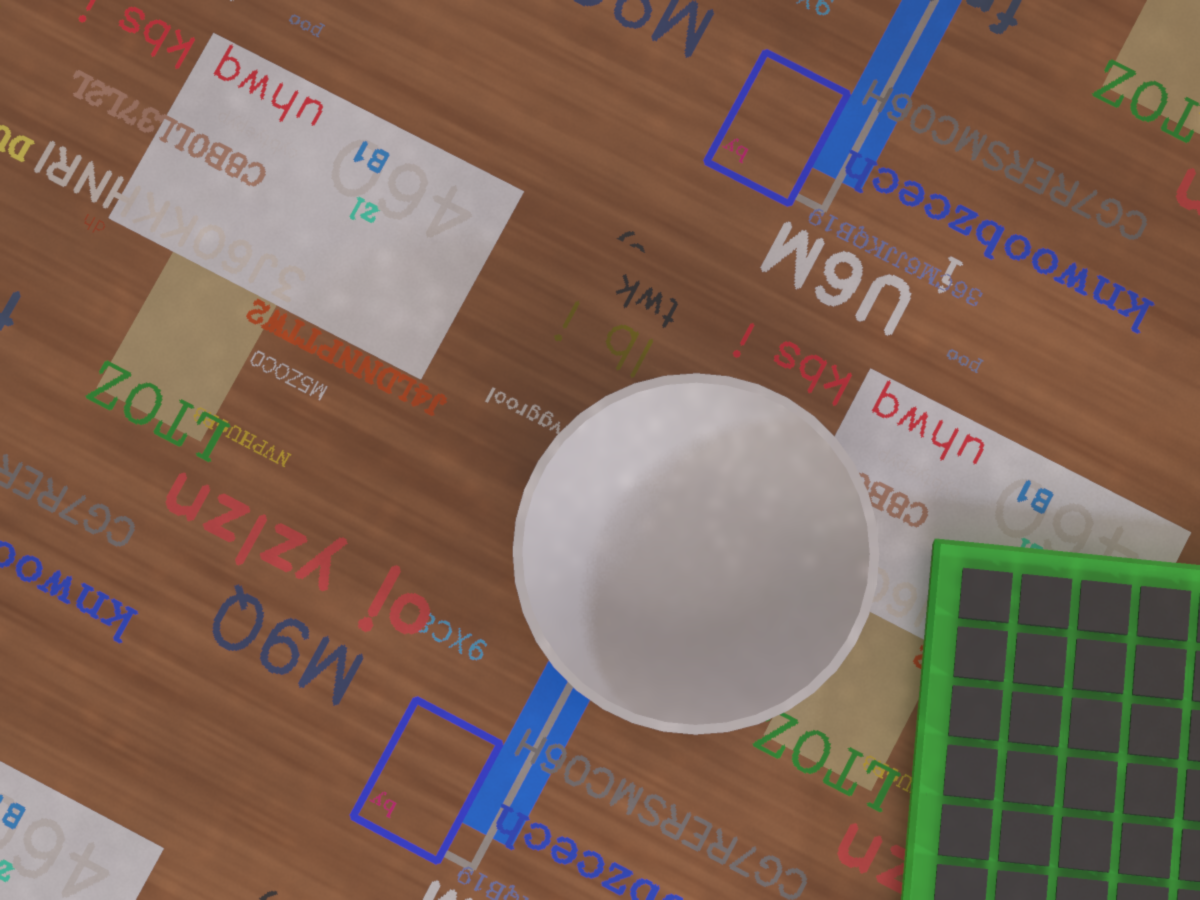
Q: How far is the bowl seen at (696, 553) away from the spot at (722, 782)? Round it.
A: As the crow flies, the bowl seen at (696, 553) to the spot at (722, 782) is 7 centimeters.
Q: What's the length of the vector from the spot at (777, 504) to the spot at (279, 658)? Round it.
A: A straight line from the spot at (777, 504) to the spot at (279, 658) would be 17 centimeters long.
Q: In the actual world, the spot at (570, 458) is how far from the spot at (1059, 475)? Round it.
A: distance from the spot at (570, 458) to the spot at (1059, 475) is roughly 16 centimeters
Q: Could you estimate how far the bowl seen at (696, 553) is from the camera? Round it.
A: The z-distance from the camera to the bowl seen at (696, 553) is 133 centimeters.
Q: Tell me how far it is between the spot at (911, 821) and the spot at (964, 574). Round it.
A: As the crow flies, the spot at (911, 821) to the spot at (964, 574) is 8 centimeters.
